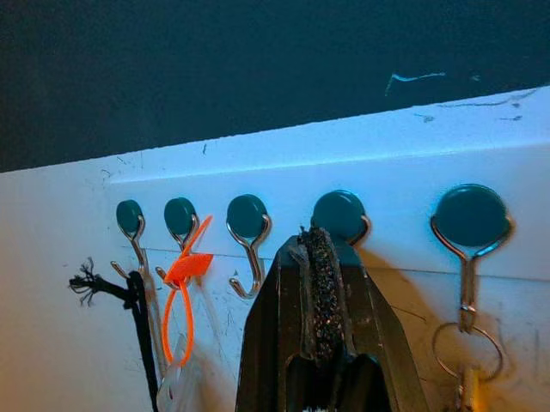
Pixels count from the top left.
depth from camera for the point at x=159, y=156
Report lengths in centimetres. Roughly 18.4 cm
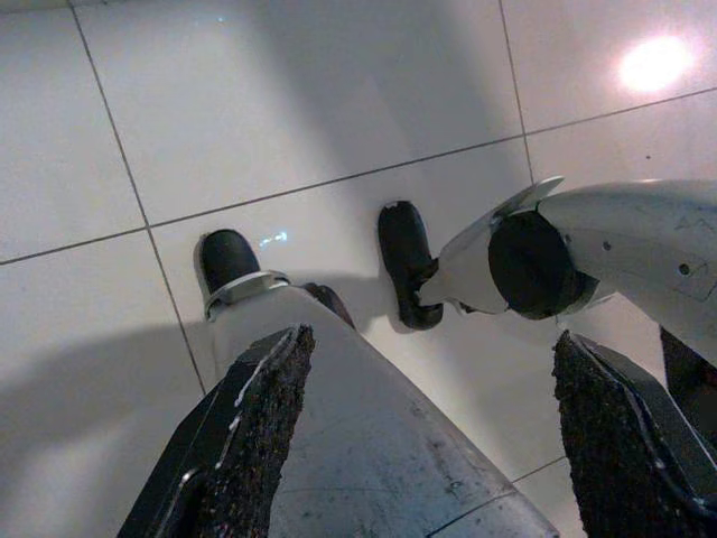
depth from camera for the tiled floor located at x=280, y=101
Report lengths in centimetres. Roughly 60.3 cm
